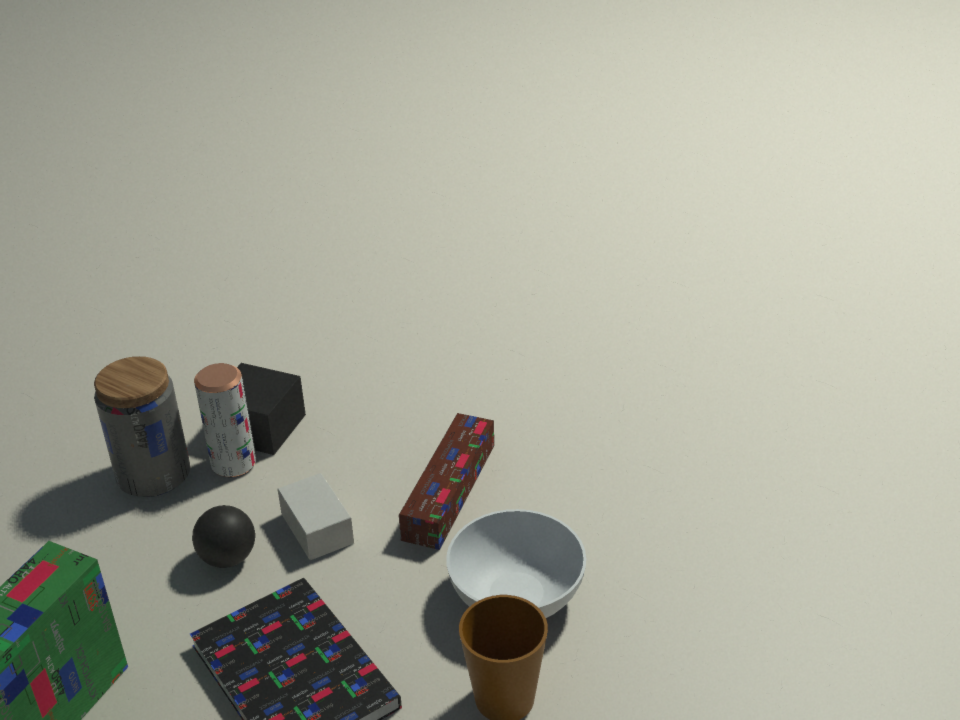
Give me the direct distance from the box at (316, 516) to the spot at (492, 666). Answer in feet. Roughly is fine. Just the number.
1
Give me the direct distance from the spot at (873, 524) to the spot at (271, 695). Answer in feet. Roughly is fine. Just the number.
2
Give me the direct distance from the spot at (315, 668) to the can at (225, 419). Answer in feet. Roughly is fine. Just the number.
1
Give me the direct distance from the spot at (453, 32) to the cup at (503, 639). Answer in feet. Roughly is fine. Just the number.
5
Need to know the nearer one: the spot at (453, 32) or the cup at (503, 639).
cup at (503, 639)
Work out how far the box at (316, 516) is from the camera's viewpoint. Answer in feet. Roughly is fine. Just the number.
5
